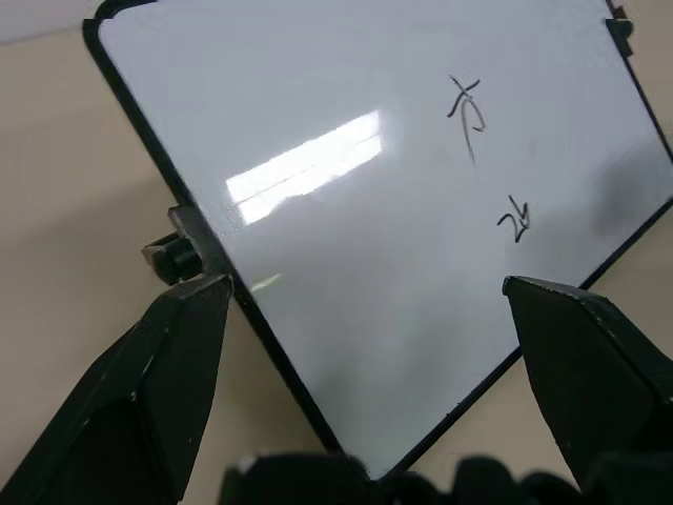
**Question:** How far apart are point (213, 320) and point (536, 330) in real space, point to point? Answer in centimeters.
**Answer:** 7.1 centimeters

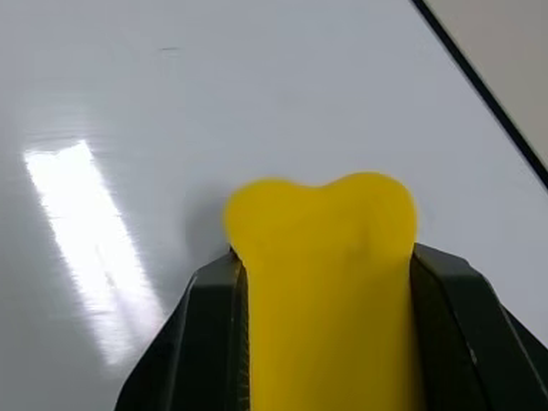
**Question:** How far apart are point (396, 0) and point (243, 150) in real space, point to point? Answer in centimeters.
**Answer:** 6.9 centimeters

